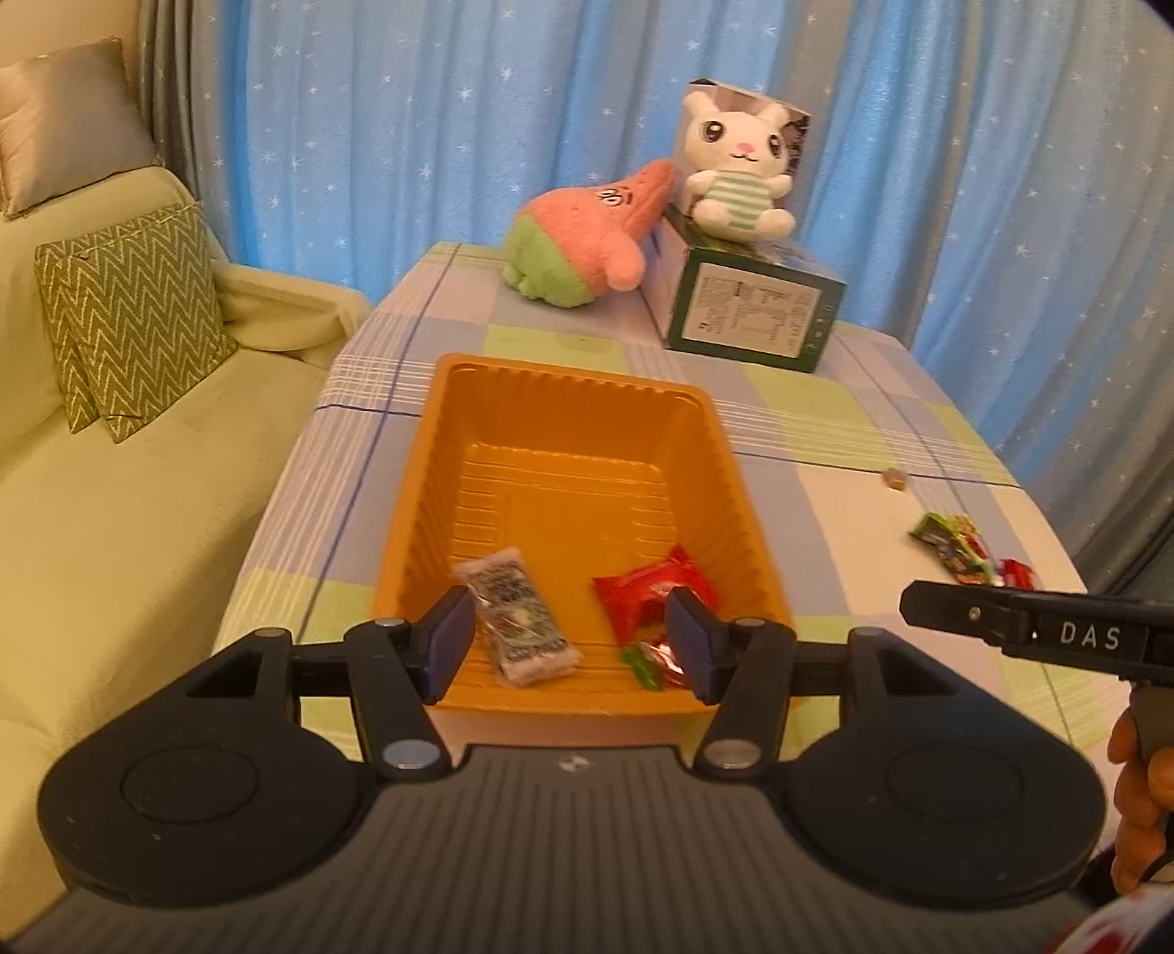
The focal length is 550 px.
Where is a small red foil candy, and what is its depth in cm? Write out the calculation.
Location: (633, 597)
Edge pixels: (607, 613), (700, 572)
Size in the image = sqrt((700 - 607)^2 + (613 - 572)^2) = 102 px
Actual size: about 6.3 cm
Depth = focal length * actual size / size in the image = 550 * 6.3 / 102 = 34.0 cm
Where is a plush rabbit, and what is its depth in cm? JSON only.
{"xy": [739, 153], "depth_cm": 51.5}
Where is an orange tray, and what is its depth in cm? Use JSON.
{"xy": [588, 472], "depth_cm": 43.3}
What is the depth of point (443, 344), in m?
0.543
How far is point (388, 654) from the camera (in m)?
0.087
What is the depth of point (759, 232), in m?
0.552
